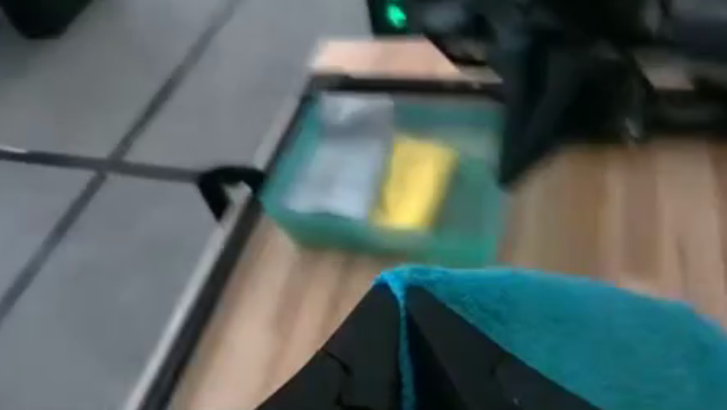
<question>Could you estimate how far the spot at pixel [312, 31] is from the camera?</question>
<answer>267.6 cm</answer>
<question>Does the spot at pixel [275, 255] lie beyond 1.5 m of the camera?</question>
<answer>No</answer>
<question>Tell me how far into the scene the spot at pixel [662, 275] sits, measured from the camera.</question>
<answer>52.1 cm</answer>
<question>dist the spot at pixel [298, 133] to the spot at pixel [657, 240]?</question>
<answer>42.2 cm</answer>
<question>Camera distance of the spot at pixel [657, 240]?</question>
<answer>54.7 cm</answer>
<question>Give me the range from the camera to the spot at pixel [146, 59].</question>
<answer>281.3 cm</answer>
